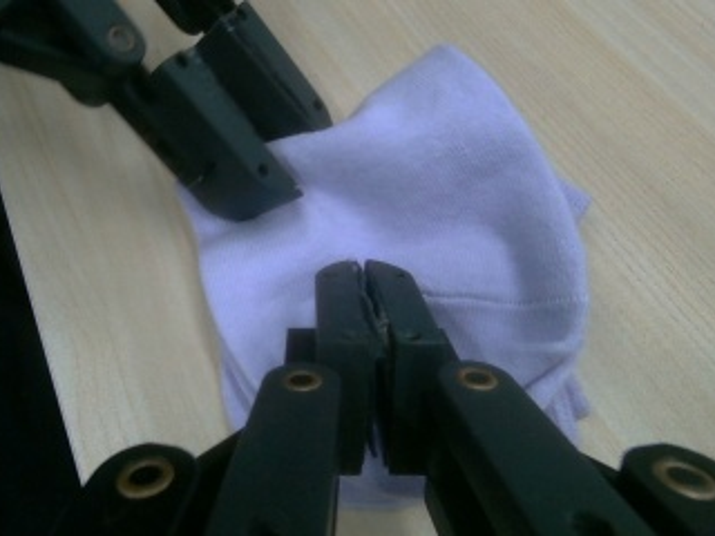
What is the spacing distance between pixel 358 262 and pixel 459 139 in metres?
0.031

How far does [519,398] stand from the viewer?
0.211 feet

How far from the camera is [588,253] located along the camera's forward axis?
134 millimetres

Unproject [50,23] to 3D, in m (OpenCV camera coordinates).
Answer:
(-0.056, -0.045, 0.083)

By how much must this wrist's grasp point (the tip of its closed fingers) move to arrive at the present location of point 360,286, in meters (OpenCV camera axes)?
(0.002, -0.005, -0.024)

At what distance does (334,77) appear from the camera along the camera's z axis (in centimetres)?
15.5

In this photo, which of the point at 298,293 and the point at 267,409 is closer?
the point at 267,409

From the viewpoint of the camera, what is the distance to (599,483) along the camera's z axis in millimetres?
51

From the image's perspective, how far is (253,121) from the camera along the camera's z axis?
121 mm

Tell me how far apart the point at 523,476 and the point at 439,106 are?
7.0cm

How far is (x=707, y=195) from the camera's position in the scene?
14.2cm

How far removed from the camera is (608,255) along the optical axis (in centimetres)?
13.4

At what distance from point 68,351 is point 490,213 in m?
0.106

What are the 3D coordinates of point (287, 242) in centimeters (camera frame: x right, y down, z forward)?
(-1.5, -0.5, 10.2)

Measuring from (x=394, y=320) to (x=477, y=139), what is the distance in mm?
40

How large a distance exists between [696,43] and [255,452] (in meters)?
0.188

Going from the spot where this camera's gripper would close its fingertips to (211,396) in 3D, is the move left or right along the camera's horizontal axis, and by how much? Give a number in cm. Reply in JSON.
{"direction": "left", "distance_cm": 3.3}

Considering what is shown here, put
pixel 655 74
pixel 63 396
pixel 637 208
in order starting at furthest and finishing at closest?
pixel 655 74 > pixel 637 208 > pixel 63 396

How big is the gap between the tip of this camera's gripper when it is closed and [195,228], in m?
0.048

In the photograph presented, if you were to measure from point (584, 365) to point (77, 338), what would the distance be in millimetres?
126

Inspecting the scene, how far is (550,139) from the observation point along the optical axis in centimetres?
14.8

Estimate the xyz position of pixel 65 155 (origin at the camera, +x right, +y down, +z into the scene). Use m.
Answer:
(-0.088, -0.034, 0.139)

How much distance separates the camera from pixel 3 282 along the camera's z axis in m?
0.213

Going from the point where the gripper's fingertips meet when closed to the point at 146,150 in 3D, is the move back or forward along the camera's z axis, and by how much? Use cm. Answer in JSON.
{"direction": "forward", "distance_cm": 2.8}

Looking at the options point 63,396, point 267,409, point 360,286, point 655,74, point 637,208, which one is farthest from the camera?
point 655,74

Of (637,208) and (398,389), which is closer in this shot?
(398,389)

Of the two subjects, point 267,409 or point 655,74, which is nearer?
point 267,409
